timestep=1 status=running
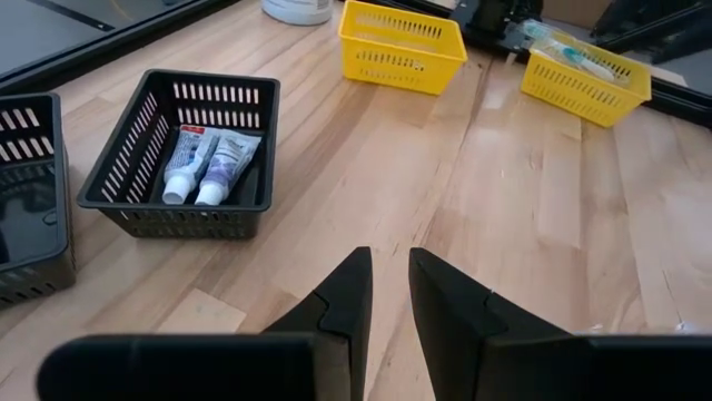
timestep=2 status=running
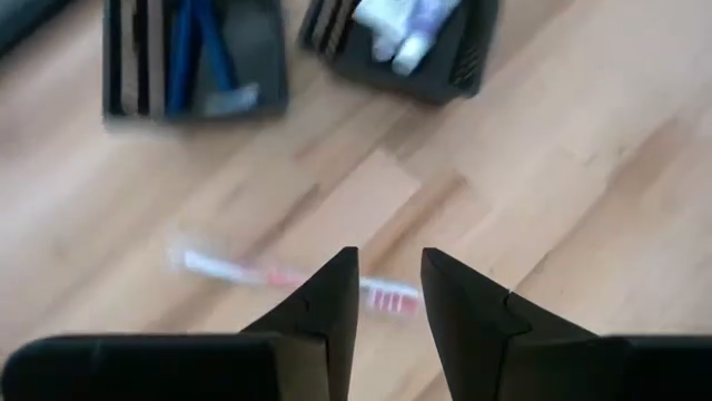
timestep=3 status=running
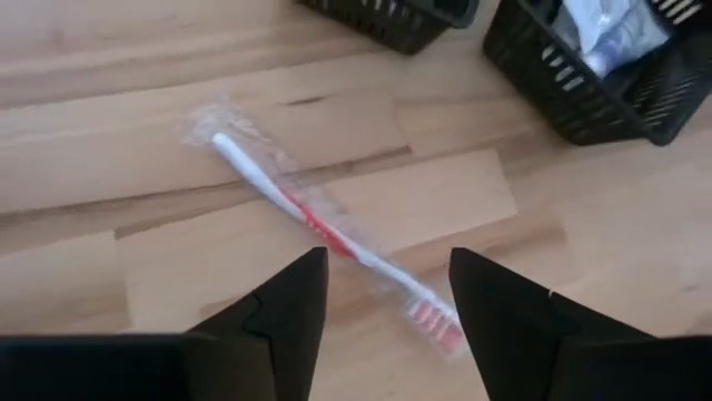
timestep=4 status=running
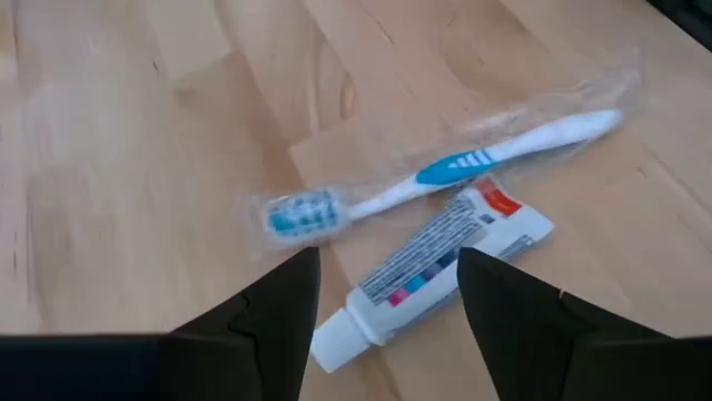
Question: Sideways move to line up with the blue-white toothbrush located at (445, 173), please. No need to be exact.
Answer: Right: 3 cm.

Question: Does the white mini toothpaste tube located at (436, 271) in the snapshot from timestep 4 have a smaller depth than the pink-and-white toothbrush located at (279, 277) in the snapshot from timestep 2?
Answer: Yes.

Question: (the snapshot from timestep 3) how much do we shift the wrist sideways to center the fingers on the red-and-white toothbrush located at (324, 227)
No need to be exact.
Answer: Left: 3 cm.

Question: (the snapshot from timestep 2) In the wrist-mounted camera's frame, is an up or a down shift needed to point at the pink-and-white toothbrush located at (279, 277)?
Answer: Down.

